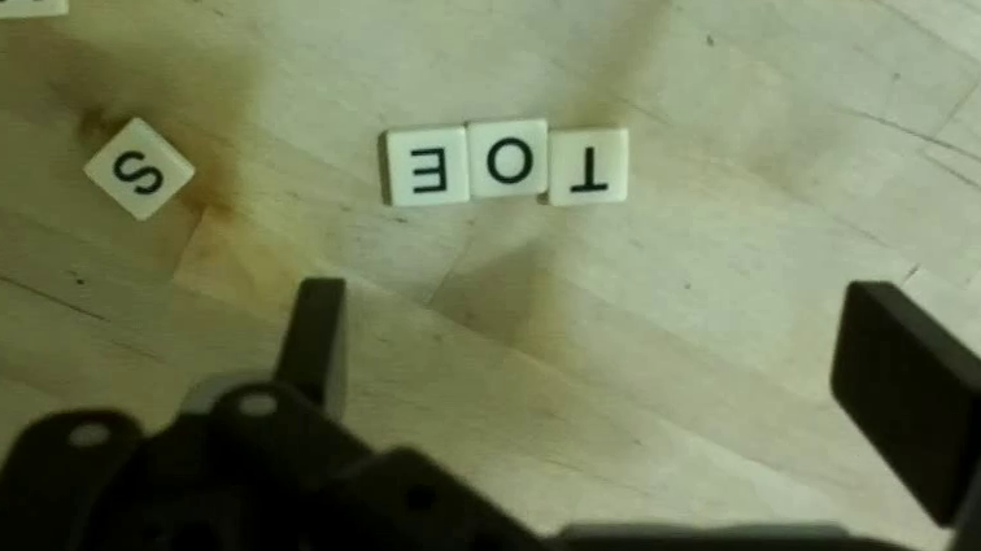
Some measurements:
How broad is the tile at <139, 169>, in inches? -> 0.7 in
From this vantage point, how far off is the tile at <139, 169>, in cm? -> 22.1 cm
